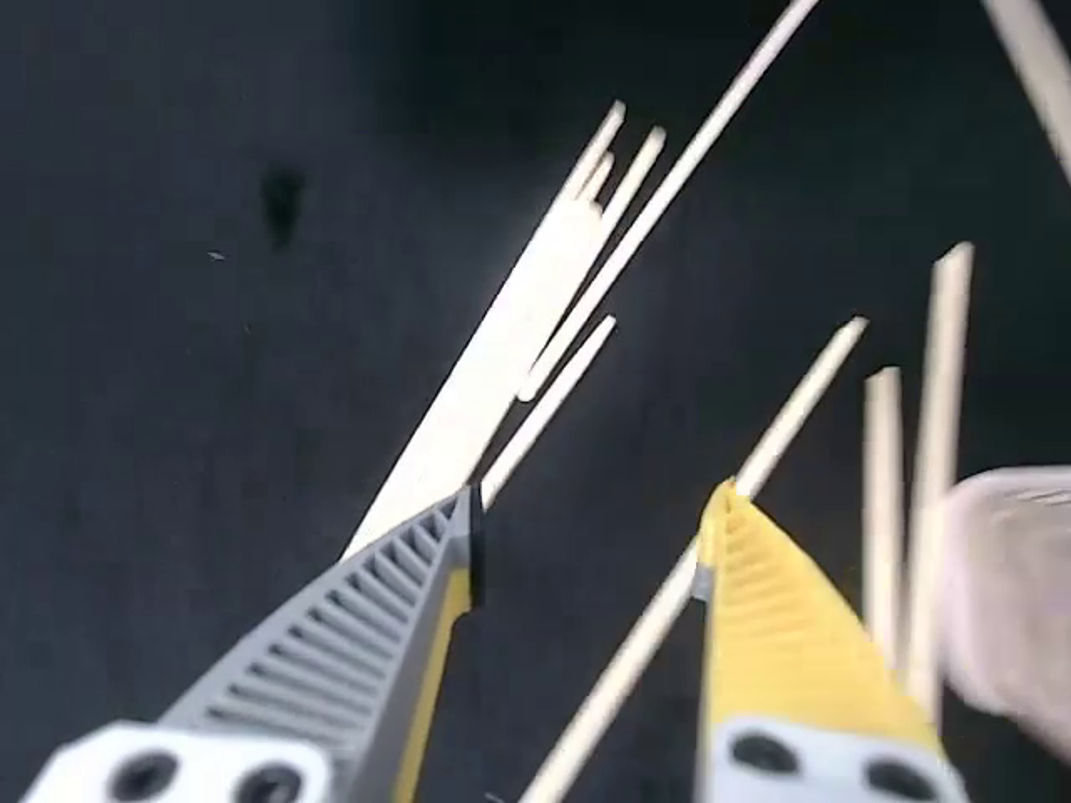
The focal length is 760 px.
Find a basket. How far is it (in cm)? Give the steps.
Location: (1016, 586)
Endpoints: (1006, 469), (1006, 716)
Apparent size = 716 − 469 = 247 px
Physical size ≈ 7.5 cm
Depth = focal length × physical size ÷ apparent size = 760 × 7.5 ÷ 247 = 23.1 cm
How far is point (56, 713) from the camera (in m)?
0.275
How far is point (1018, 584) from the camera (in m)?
0.231
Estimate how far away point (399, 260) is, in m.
0.270
